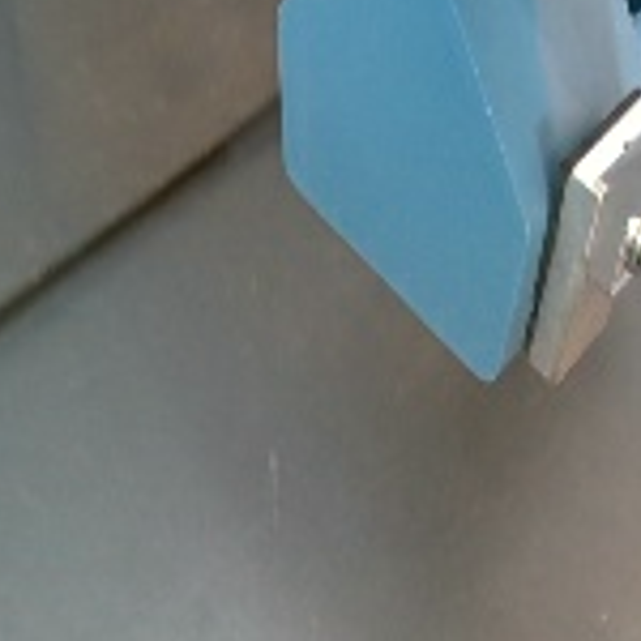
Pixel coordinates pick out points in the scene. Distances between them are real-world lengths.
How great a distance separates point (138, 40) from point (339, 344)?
106mm

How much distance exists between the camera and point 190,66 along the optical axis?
0.821ft

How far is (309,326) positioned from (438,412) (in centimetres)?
4.8

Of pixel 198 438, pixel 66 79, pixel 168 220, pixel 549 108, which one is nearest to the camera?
pixel 549 108

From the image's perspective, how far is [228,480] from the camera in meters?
0.202

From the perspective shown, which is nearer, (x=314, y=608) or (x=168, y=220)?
(x=314, y=608)

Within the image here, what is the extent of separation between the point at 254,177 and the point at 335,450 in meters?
0.094

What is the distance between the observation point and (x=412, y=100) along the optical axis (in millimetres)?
121

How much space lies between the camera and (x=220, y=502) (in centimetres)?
19.8

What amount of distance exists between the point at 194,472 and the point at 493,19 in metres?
0.135

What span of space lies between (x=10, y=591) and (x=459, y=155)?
0.151m

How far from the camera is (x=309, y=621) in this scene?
0.181 meters

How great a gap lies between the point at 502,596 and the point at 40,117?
0.598 ft

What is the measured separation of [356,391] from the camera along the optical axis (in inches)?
8.44

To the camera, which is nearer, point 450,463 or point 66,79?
point 450,463

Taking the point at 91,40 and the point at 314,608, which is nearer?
the point at 314,608

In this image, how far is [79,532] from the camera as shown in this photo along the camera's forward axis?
19.6cm

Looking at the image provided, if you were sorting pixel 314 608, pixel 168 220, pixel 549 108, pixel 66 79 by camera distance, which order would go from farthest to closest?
pixel 168 220 > pixel 66 79 > pixel 314 608 > pixel 549 108

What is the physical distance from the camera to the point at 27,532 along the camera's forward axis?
0.197m

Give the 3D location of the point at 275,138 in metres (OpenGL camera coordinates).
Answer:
(-0.017, 0.054, -0.269)

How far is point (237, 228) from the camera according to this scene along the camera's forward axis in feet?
0.812

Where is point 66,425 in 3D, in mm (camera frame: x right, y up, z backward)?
(-77, -24, -213)

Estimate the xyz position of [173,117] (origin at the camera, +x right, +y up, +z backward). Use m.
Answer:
(-0.052, 0.054, -0.248)
